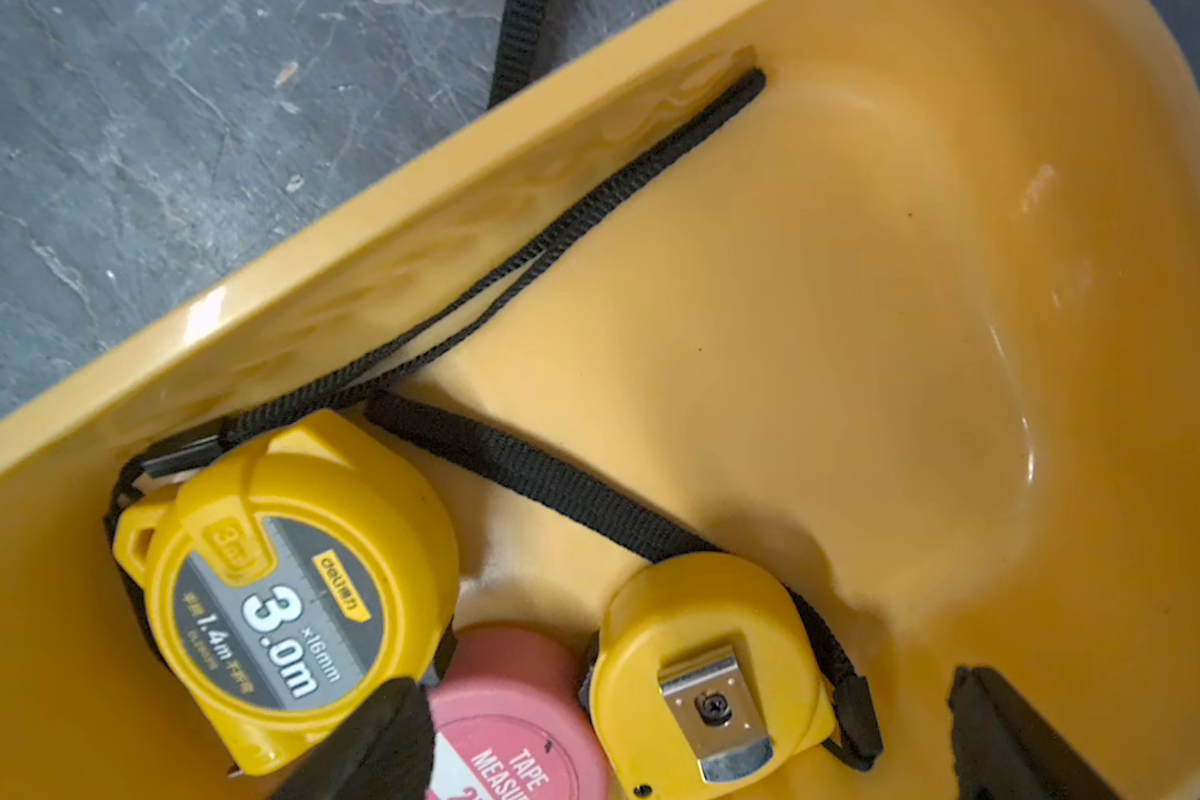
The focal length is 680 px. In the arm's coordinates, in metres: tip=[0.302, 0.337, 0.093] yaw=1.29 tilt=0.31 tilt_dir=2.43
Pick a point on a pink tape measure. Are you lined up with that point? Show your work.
Pink tape measure: pixel (521, 777)
Spot straight below the gripper: (649, 506)
Gap right in the image ≈ -0.033 m
Gap up in the image ≈ -0.056 m
Image right, in the arm's axes = (cos(yaw), sin(yaw)) = (cos(1.29), sin(1.29)) = (0.277, 0.961)
Image up, in the arm's axes = (-sin(yaw), cos(yaw)) = (-0.961, 0.277)
Move = gap right × image right + gap up × image up = -0.033 × (0.277, 0.961) + (-0.056) × (-0.961, 0.277) = (0.045, -0.047) m
Goal = tip + move = (0.302, 0.337) + (0.045, -0.047) = (0.347, 0.290) m
Distance to move = √(0.045² + (-0.047)²) = 0.065 m
Lined up (within 0.02 m)? 0.065 ≥ 0.02, so no
